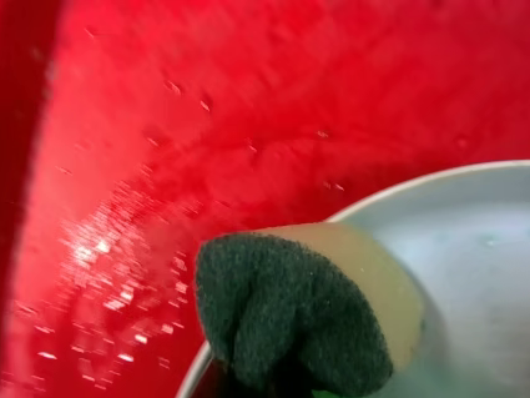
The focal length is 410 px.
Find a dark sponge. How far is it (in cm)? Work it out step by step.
Location: (284, 310)
Opposite edges: (199, 307), (375, 320)
Apparent size = √((375 - 199)² + (320 - 307)²) = 176 px
True size ≈ 3.9 cm
Distance = focal length · true size / apparent size = 410 · 3.9 / 176 = 9.1 cm
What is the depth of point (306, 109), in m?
0.123
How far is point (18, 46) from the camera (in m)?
0.120
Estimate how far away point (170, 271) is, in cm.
11.8
